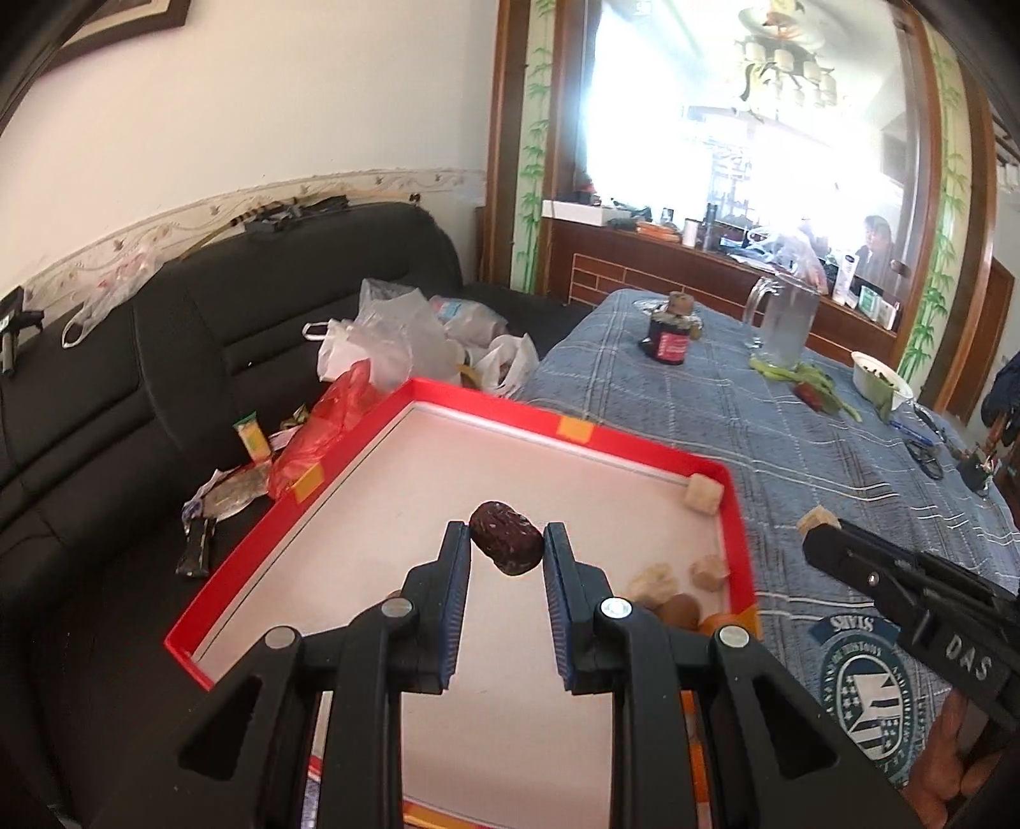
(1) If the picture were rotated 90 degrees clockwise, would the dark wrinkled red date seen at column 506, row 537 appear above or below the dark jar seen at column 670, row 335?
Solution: above
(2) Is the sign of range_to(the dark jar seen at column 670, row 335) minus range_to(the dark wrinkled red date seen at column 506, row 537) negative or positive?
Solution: positive
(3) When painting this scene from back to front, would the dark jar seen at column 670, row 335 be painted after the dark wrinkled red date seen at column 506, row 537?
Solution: no
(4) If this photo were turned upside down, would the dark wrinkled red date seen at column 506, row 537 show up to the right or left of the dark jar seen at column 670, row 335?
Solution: right
